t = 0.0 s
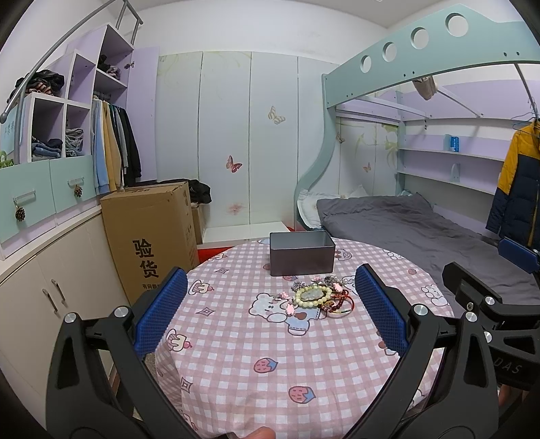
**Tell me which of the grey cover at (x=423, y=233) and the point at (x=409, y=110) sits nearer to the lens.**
the grey cover at (x=423, y=233)

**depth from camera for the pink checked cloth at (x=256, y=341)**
273 millimetres

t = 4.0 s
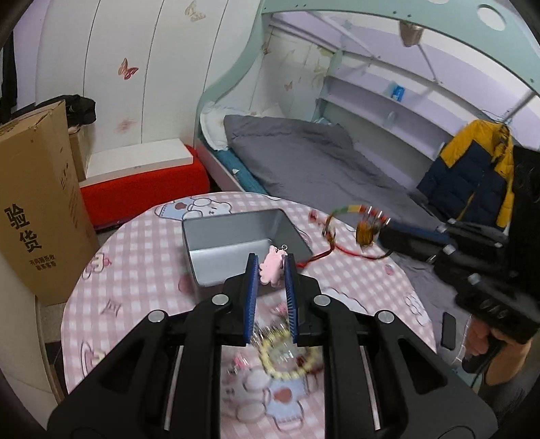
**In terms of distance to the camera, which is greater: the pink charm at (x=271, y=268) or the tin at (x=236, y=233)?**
the tin

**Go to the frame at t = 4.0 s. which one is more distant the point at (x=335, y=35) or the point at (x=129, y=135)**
the point at (x=335, y=35)

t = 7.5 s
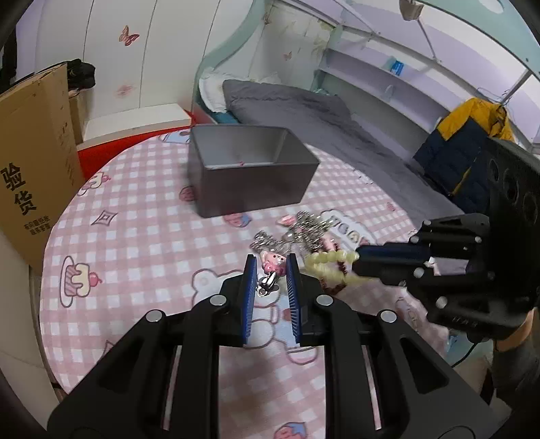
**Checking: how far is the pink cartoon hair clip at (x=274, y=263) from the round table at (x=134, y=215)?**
165 millimetres

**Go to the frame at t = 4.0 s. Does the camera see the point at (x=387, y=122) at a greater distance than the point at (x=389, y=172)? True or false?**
false

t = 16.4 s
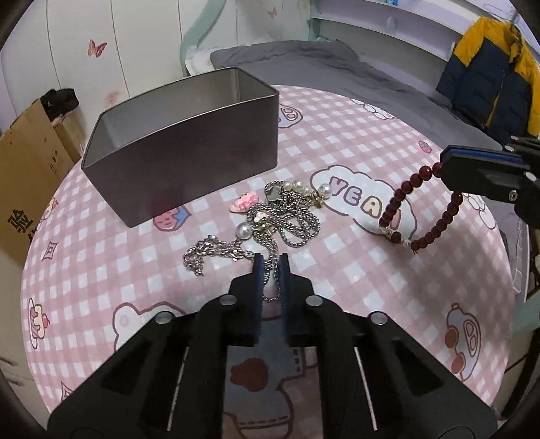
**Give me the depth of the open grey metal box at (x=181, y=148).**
117 millimetres

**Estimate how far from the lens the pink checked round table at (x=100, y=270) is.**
119 millimetres

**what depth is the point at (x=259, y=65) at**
870 millimetres

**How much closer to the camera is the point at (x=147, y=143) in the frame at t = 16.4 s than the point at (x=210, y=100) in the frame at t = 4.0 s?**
1076 millimetres

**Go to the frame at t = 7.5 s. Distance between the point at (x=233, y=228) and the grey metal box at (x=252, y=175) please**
62 millimetres

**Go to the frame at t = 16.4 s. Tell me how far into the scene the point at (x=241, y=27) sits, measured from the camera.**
969 millimetres

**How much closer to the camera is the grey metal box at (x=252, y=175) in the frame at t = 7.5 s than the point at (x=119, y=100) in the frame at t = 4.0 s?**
620 millimetres

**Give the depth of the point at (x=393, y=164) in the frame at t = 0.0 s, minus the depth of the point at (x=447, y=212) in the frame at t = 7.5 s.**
1010 millimetres

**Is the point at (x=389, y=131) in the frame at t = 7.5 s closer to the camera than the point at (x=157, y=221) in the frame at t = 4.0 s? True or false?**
false

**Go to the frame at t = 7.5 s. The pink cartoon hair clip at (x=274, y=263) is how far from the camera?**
130 millimetres

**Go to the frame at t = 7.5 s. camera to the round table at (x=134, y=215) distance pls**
195 millimetres

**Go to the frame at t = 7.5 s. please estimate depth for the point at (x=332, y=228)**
270 millimetres

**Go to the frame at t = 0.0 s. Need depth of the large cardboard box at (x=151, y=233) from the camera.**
888 millimetres

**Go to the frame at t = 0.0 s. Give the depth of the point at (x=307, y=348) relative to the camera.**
257 millimetres

